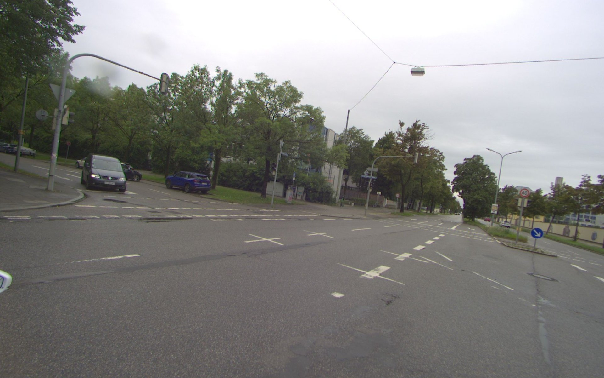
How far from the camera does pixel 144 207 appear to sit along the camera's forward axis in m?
12.6

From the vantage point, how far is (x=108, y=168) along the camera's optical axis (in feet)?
58.7

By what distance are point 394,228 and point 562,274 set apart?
9.87 m

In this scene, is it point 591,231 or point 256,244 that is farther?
point 591,231

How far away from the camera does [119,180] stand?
16403 mm

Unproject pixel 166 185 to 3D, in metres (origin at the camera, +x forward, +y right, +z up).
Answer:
(28.98, -12.79, 1.04)

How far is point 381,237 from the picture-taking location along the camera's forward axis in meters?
13.5

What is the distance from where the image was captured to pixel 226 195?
26272 mm

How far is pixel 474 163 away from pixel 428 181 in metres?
15.6

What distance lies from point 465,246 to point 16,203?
56.7 feet

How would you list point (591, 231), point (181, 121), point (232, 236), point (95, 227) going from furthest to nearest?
point (591, 231)
point (181, 121)
point (232, 236)
point (95, 227)

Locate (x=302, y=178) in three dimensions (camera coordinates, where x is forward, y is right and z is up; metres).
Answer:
(38.77, -0.06, 2.26)

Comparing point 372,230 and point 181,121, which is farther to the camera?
point 181,121

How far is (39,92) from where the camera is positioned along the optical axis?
77.6ft

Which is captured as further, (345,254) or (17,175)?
(17,175)

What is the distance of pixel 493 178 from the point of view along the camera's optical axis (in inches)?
1966

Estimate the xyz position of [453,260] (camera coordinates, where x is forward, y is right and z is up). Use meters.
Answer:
(9.83, 4.74, -1.93)

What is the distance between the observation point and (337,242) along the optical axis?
10520 mm

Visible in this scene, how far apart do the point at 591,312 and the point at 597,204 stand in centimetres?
3244

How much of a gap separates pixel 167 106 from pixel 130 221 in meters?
26.3

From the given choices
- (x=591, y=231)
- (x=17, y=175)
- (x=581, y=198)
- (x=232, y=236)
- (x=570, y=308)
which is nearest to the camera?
(x=570, y=308)

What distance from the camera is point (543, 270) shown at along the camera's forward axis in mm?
10769

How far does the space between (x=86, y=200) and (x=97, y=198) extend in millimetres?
1155
